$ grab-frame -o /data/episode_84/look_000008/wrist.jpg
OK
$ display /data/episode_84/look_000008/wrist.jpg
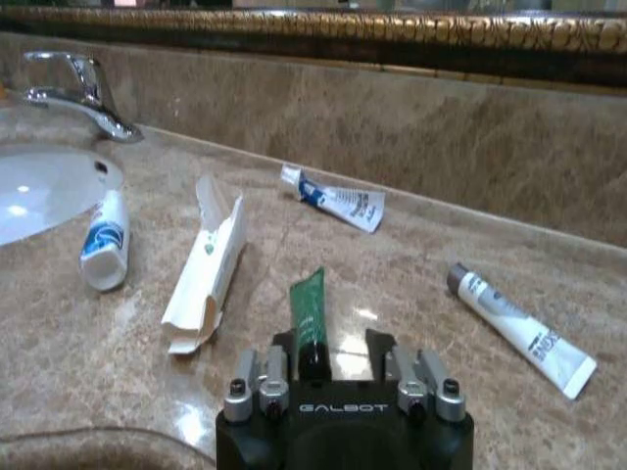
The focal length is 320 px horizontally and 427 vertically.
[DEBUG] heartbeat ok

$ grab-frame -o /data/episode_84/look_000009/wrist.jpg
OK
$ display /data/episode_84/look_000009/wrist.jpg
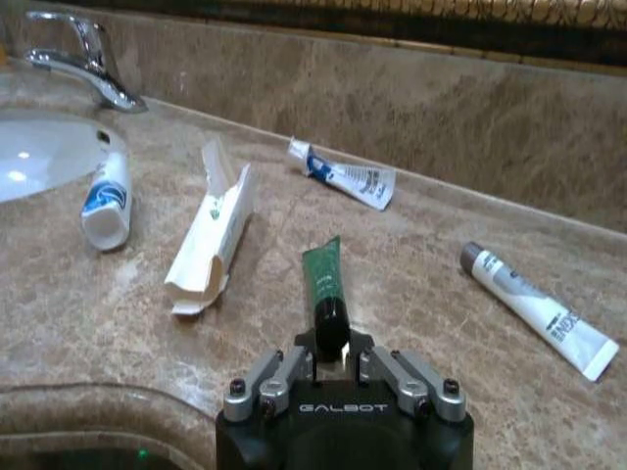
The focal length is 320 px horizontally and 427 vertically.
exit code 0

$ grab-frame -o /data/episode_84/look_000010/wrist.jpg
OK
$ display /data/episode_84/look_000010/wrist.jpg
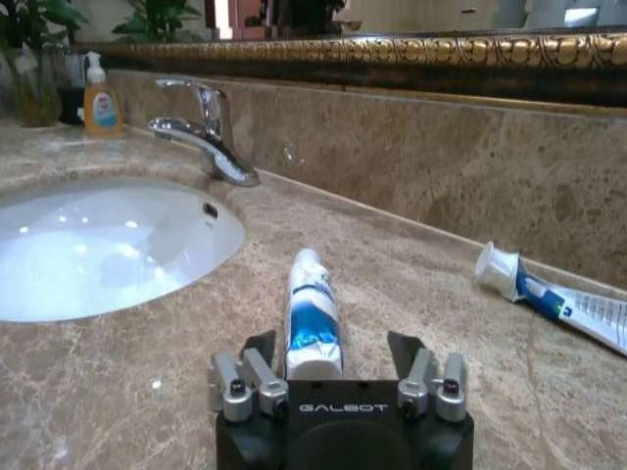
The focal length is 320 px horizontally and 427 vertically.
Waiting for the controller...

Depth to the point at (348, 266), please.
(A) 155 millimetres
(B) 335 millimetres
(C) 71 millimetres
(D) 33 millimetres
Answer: B
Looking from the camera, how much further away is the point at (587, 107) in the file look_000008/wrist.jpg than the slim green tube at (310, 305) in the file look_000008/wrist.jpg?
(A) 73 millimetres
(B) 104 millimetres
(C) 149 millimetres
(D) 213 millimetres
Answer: A
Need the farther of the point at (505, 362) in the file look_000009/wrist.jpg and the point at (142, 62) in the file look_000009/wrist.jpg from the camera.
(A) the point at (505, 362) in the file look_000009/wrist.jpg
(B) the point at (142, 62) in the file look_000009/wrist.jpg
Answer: B
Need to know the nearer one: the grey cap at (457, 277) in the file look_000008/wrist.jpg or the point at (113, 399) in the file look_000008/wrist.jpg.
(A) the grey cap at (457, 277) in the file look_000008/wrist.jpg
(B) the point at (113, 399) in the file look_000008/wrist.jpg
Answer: B
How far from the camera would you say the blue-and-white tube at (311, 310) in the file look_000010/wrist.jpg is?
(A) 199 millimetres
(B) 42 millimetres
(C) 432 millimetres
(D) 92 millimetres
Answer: A
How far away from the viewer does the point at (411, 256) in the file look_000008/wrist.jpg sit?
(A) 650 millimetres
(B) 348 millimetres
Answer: B
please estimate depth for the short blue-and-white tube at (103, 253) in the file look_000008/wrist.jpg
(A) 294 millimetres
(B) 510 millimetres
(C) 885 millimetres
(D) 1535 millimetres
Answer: A
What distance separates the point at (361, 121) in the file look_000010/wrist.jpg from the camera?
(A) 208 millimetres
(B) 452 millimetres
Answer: B
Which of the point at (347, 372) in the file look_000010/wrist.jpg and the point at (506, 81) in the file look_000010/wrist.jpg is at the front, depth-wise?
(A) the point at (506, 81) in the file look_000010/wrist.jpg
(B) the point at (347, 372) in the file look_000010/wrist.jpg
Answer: B
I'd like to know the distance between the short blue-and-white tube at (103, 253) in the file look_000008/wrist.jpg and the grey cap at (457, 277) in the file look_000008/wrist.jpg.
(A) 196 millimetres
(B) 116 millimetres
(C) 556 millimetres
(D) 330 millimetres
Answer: D
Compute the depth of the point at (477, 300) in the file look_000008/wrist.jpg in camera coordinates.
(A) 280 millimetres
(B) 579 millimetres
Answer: A
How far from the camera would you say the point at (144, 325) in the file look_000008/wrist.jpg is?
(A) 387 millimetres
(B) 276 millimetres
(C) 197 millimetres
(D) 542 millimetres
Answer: B
